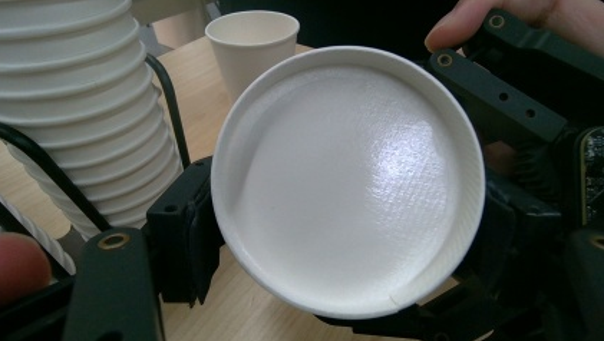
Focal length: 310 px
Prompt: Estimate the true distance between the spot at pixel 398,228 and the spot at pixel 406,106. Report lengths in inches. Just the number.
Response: 1.2

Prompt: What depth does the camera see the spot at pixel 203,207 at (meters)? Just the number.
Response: 0.079

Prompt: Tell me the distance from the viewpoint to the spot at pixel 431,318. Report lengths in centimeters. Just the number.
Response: 10.4

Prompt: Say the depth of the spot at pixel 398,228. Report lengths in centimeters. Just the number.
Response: 7.6

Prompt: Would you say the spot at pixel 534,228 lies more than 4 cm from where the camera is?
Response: Yes

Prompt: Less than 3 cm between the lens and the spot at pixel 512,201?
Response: No

